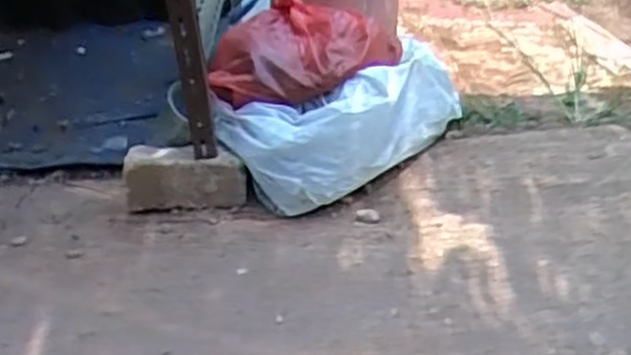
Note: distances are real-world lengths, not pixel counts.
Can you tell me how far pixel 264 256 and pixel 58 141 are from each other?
0.60m

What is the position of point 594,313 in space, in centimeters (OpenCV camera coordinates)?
(37.8, 18.4, 100.6)

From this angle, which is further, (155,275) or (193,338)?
(155,275)

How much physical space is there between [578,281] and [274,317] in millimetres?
440

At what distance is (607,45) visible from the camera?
6.569ft

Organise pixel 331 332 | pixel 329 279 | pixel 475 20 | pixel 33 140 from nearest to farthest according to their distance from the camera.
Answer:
1. pixel 331 332
2. pixel 329 279
3. pixel 33 140
4. pixel 475 20

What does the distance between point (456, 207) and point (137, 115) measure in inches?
29.31

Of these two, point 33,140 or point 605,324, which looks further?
point 33,140

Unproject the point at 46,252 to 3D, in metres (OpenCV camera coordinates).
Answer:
(-0.439, 0.122, 1.211)

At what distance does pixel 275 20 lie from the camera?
1.33 meters

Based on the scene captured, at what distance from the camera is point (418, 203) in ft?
4.06

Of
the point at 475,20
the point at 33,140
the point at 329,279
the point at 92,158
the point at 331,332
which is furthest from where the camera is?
the point at 475,20

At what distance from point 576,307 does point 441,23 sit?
54.57 inches

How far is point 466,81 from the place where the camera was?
5.780 ft

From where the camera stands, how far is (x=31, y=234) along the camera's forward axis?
125.5cm

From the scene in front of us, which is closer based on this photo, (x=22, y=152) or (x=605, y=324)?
(x=605, y=324)

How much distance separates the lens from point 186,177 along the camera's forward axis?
4.008 ft

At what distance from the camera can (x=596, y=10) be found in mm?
2244

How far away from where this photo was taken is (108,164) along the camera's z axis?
137.5cm

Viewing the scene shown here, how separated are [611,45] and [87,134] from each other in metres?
1.39

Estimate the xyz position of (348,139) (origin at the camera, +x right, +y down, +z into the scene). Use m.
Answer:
(0.054, -0.062, 1.201)

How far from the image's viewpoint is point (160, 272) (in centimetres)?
111.0

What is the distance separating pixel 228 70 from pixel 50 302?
490 mm
